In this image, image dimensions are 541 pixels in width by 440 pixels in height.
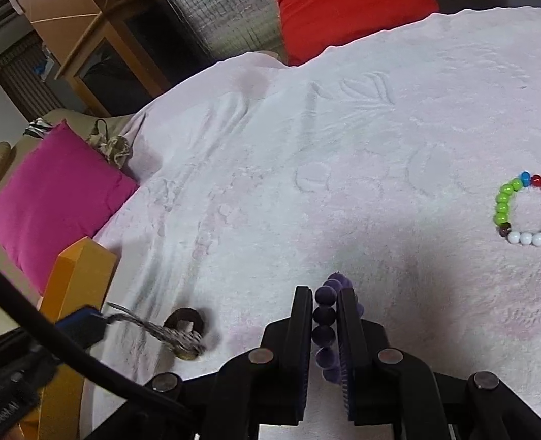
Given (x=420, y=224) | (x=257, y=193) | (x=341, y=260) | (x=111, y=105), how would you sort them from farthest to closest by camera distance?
1. (x=111, y=105)
2. (x=257, y=193)
3. (x=341, y=260)
4. (x=420, y=224)

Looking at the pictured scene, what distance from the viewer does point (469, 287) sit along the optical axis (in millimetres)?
162

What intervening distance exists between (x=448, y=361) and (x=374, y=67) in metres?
0.409

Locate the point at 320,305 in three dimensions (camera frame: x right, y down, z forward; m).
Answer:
(0.021, 0.037, 0.130)

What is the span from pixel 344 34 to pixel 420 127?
48.6cm

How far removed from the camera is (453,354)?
14.3 cm

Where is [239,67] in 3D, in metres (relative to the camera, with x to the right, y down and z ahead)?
(-0.081, -0.342, 0.644)

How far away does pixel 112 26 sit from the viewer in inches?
30.89

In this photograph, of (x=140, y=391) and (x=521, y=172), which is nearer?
(x=140, y=391)

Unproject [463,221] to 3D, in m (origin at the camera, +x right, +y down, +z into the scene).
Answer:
(0.136, 0.002, 0.191)

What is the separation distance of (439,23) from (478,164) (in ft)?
1.266

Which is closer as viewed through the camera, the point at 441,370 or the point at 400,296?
the point at 441,370

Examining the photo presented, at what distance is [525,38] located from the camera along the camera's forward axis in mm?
263

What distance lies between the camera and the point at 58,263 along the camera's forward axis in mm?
528

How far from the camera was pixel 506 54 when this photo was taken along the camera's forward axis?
0.266 m

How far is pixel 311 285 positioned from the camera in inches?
9.12

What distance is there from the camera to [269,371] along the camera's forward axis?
0.078m

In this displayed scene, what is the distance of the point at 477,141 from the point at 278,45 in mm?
920

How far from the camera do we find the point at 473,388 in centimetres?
5.8

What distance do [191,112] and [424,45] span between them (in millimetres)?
491

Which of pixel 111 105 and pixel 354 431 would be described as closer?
pixel 354 431

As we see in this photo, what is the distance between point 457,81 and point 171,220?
0.417 metres

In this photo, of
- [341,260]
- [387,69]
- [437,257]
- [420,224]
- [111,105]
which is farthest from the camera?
[111,105]
